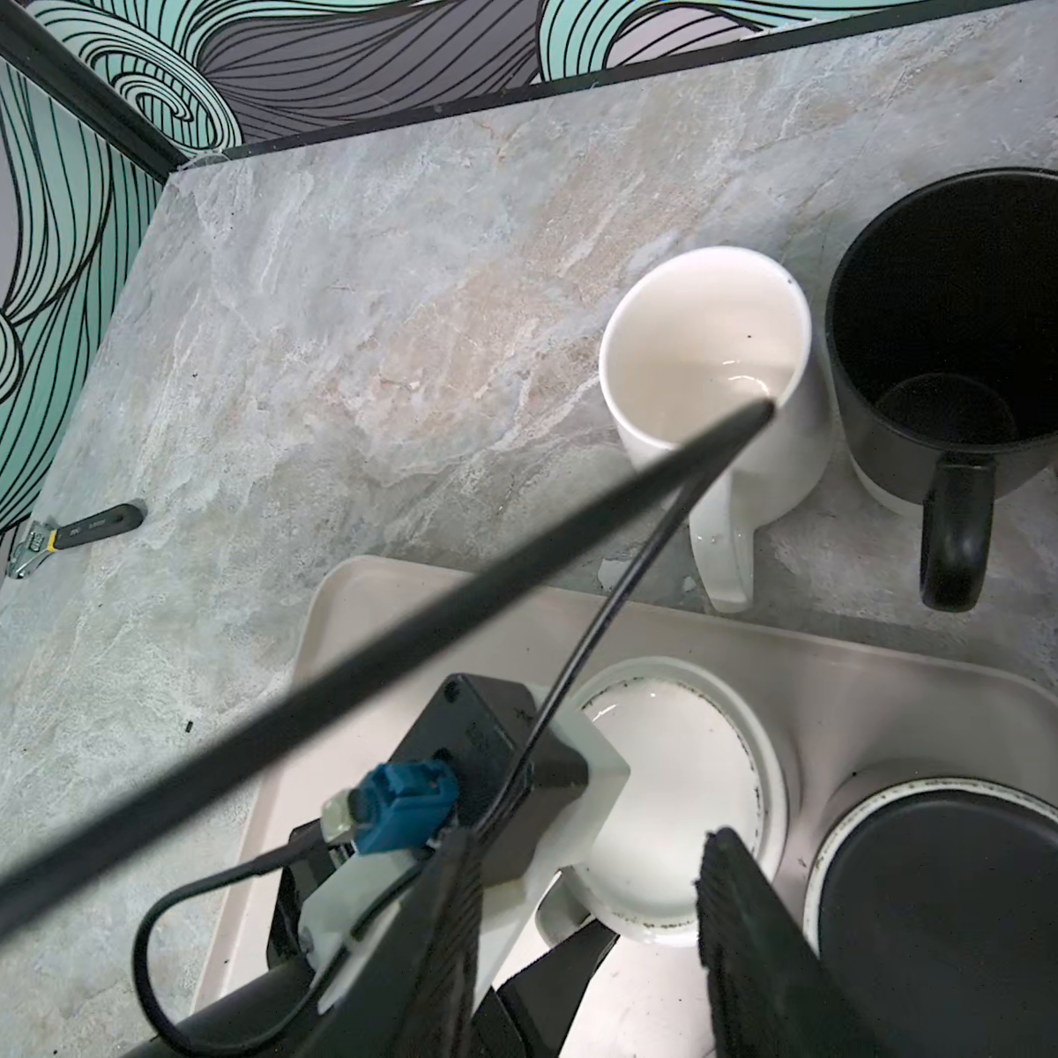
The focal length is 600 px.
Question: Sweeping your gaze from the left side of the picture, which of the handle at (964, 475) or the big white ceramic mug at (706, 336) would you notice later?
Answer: the handle

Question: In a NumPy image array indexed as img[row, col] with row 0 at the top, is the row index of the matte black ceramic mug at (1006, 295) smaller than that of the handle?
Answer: yes

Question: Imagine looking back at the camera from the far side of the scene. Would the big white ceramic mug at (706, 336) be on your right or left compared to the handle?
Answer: right

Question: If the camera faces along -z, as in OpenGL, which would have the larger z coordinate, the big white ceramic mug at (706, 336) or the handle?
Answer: the handle

